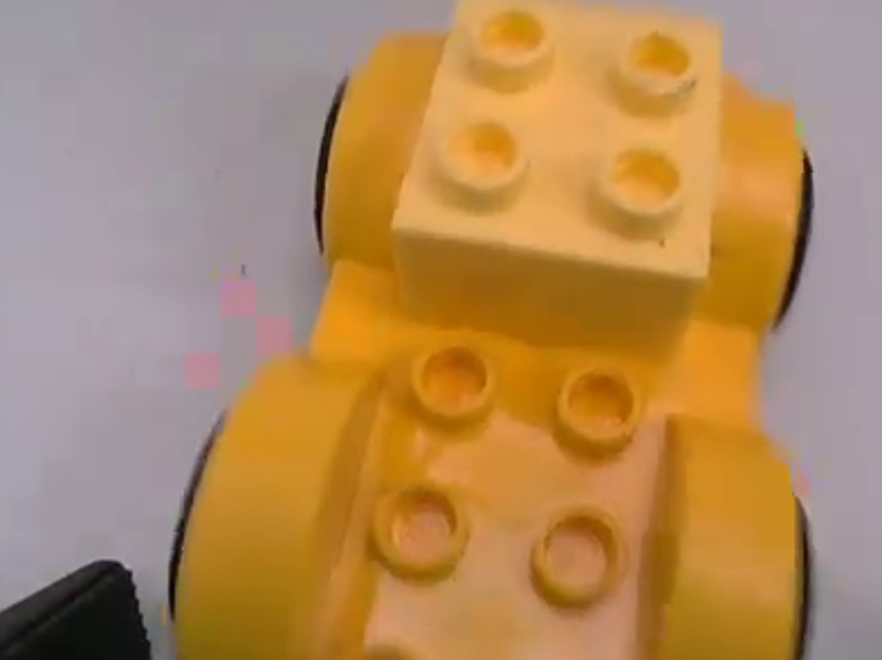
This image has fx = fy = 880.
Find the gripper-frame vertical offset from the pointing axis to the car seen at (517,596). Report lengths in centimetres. 0.9 cm up
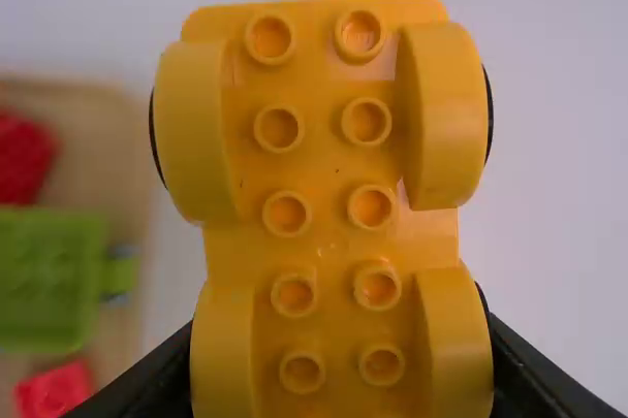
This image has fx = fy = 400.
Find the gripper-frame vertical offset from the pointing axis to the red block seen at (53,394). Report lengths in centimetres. 11.5 cm down
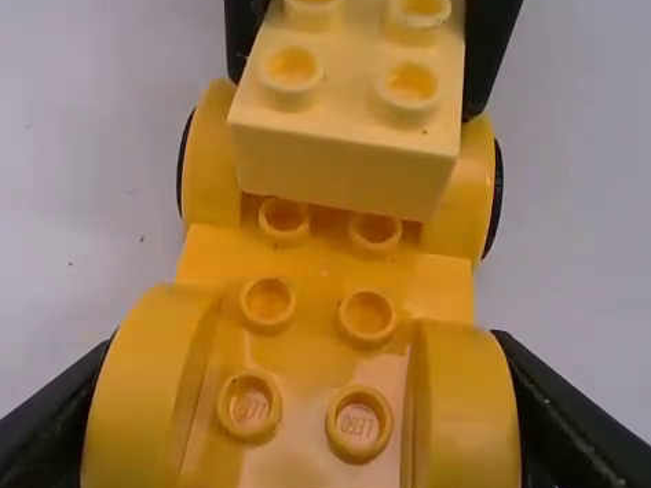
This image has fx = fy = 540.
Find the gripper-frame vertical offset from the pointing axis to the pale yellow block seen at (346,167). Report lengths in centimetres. 3.9 cm up
